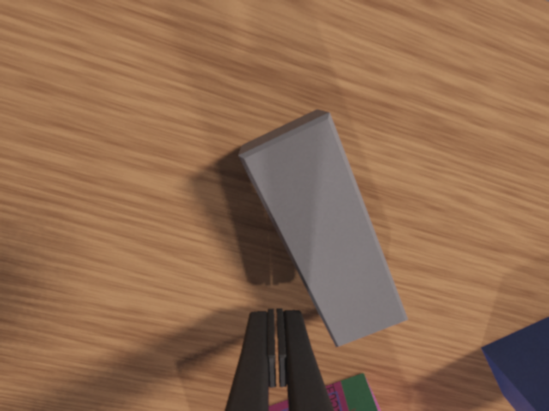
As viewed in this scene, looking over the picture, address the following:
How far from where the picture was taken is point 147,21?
80mm

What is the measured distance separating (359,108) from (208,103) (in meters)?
0.045

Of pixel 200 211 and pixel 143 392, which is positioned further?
pixel 143 392

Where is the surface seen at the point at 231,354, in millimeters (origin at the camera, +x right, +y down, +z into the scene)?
(-17, 59, 121)

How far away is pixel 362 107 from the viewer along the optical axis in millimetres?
90

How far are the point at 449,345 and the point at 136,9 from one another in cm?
15.9

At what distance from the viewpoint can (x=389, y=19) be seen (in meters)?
0.083

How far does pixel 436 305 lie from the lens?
0.117 m

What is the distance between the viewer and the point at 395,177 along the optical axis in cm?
9.8

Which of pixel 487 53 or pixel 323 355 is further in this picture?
pixel 323 355

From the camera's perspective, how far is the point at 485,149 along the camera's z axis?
0.317ft

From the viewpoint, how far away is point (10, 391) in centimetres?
12.2

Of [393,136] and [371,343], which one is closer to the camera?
[393,136]

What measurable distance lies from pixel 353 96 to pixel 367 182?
0.027 meters

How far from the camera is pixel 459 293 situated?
4.55 inches

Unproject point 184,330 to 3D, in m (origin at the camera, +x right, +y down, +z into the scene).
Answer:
(-0.034, 0.048, 0.116)

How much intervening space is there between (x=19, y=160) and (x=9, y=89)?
0.020 m

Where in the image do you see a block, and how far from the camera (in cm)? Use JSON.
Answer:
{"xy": [324, 225], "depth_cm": 8.2}
